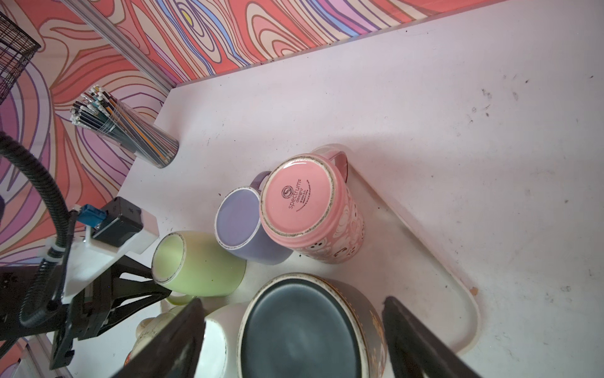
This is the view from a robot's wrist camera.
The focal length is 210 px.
<question>Which way could the pink mug near column 311, row 218 slide in the image and risk hitting the green mug near column 193, row 266, left or right?
A. left
B. right</question>
<answer>A. left</answer>
<question>Which direction, right or left, is a sideways-moving arm going if it passes over the green mug near column 193, row 266 before the pink mug near column 311, row 218?
A. right
B. left</question>
<answer>A. right</answer>
